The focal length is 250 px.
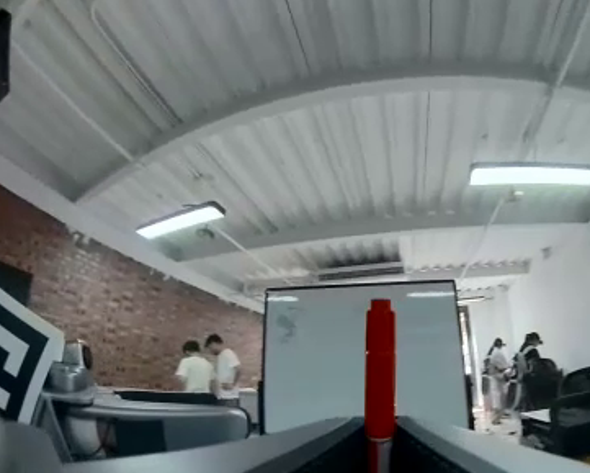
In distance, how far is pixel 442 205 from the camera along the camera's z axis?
2377 millimetres

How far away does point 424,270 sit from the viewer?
3831 mm

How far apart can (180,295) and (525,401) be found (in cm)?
463.4

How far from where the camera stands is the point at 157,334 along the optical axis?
3.23 m

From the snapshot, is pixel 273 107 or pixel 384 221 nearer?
pixel 273 107

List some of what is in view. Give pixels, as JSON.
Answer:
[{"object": "red marker", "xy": [381, 375]}]

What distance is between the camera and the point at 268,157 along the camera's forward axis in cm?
224.0

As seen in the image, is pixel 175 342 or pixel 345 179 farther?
pixel 175 342

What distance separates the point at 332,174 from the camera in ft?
7.57

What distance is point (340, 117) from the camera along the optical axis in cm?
178.0

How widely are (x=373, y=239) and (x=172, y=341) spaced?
3.16 m

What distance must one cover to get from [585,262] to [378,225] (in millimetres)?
2678

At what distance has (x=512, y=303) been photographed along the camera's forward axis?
329.6cm

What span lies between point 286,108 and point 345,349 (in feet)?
4.83

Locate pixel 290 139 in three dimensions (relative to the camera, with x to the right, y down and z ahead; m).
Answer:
(-0.061, -0.765, 2.044)

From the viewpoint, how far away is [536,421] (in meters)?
0.61

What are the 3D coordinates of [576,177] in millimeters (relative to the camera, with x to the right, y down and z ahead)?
(1965, -606, 1091)

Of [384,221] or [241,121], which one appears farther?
[384,221]
